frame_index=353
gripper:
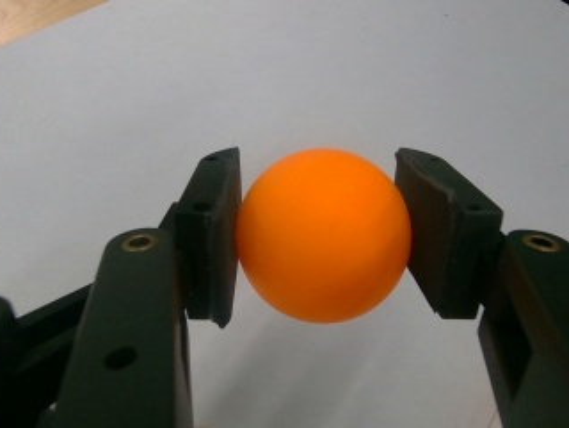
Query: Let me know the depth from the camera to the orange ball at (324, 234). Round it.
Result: It's about 9 cm away.
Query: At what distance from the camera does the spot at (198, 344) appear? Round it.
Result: 15 cm or so.
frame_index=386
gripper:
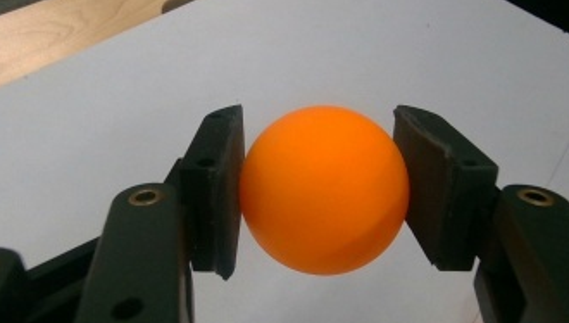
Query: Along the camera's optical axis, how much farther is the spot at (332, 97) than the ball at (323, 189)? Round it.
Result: The spot at (332, 97) sits 19 cm further back.
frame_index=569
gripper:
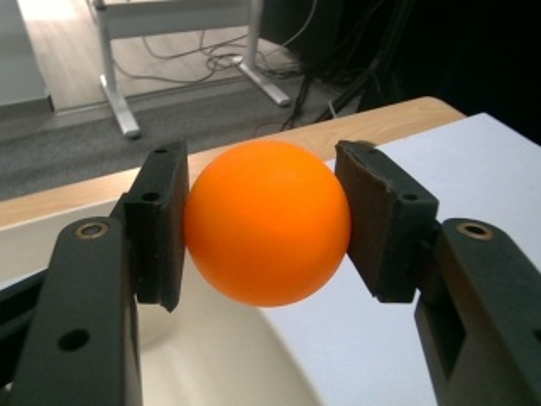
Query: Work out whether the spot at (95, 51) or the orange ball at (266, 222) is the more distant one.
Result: That's the spot at (95, 51).
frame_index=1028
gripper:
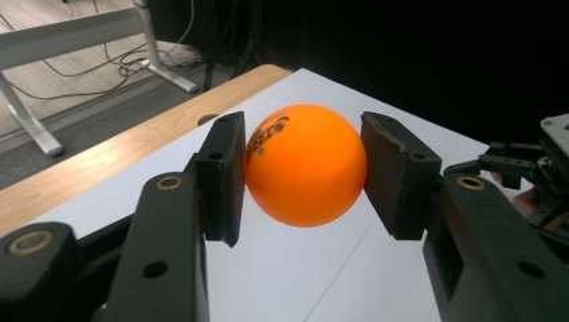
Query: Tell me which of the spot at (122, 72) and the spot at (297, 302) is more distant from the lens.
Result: Looks like the spot at (122, 72).
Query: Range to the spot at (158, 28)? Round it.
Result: The camera is 185 cm from the spot at (158, 28).
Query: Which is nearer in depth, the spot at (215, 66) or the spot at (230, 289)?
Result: Should be the spot at (230, 289).
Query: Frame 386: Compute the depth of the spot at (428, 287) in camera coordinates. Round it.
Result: Roughly 20 cm from the viewpoint.
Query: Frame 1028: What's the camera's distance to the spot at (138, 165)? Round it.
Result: The spot at (138, 165) sits about 40 cm away.
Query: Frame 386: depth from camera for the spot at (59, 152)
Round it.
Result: Roughly 22 cm.
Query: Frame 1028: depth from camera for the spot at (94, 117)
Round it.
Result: Looks like 157 cm.
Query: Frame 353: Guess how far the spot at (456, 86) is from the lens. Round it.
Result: Roughly 25 cm.
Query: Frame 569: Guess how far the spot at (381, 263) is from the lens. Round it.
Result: Around 9 cm.
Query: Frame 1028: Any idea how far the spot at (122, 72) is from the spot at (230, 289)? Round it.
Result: ~209 cm
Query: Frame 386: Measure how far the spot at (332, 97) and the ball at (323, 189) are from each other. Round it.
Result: They're about 20 cm apart.
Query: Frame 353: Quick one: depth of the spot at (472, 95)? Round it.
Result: 25 cm, roughly.
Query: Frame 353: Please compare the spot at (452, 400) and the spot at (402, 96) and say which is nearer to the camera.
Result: The closer one is the spot at (452, 400).
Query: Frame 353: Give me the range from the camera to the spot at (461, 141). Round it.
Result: Estimated at 23 cm.
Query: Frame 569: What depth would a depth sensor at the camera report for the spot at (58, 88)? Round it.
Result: I'd estimate 172 cm.
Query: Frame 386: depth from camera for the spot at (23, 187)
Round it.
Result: Around 20 cm.
